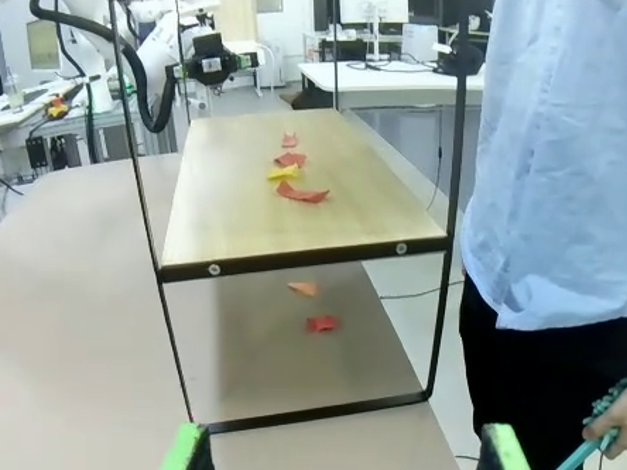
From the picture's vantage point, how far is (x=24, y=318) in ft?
1.806

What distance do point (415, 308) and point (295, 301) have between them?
153.3 cm

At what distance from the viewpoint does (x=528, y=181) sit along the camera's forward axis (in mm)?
490

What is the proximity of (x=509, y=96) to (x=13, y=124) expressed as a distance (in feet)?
7.475

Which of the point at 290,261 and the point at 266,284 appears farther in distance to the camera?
the point at 266,284

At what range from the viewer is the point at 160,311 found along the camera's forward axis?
558mm

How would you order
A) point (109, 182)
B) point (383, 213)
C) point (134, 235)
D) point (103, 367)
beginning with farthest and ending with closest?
1. point (109, 182)
2. point (134, 235)
3. point (103, 367)
4. point (383, 213)

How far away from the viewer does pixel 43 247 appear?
722 millimetres

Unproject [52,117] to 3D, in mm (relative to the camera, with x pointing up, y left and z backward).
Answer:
(577, 1226, -2163)

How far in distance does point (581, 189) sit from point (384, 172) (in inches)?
7.64

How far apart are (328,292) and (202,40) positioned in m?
0.533

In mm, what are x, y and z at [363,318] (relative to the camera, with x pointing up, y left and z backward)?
(-88, -53, -535)

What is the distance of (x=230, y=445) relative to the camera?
1.264ft

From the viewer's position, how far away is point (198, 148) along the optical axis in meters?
0.548

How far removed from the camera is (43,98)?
2.508m

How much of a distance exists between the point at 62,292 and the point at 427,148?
2.501 m

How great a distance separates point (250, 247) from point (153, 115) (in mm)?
661

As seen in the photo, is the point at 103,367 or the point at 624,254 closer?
the point at 624,254

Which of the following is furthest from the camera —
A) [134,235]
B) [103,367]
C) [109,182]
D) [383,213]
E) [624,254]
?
[109,182]

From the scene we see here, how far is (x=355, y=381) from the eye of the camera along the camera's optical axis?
17.71 inches

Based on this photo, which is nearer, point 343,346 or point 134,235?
point 343,346

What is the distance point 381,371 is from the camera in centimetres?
45.9

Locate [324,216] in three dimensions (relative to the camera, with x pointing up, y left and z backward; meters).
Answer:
(0.014, -0.008, -0.379)
